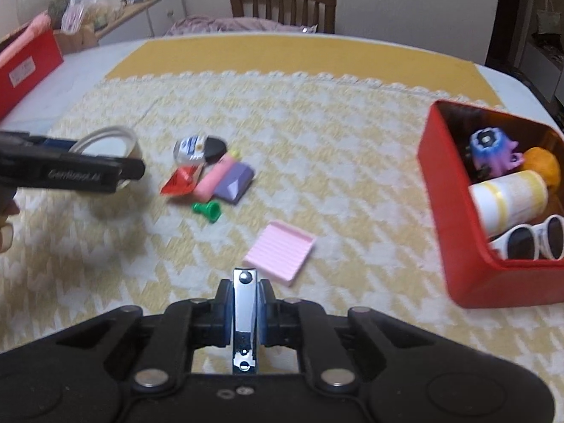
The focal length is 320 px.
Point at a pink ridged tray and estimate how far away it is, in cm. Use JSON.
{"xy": [280, 252], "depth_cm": 23.5}
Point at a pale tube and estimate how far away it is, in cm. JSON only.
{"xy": [508, 195], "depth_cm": 18.2}
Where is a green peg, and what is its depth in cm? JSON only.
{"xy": [208, 211], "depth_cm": 25.8}
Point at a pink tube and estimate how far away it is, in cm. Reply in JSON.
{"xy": [212, 178], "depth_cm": 27.8}
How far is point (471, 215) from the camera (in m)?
0.170
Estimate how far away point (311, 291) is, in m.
0.216
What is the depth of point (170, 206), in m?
0.281
